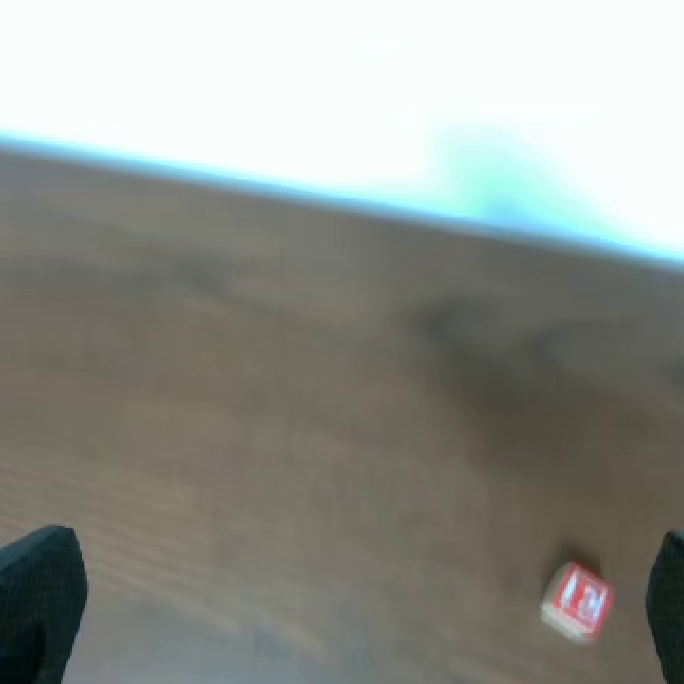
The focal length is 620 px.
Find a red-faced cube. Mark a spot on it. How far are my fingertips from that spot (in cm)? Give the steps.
Where the fingertips would meet: pixel (355, 561), depth ≈ 9.5 cm
Red-faced cube: pixel (578, 599), depth ≈ 37.5 cm
Forward = object depth - fingertip depth = 37.5 - 9.5 = 28.0 cm
Right of the fingertips ≈ 13.3 cm
Down from the fingertips ≈ 12.3 cm
Distance = √(forward² + right² + down²) = √(28.0² + 13.3² + 12.3²) = 33.3 cm
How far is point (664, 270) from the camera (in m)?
0.518
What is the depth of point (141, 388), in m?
0.474
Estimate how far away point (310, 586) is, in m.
0.408
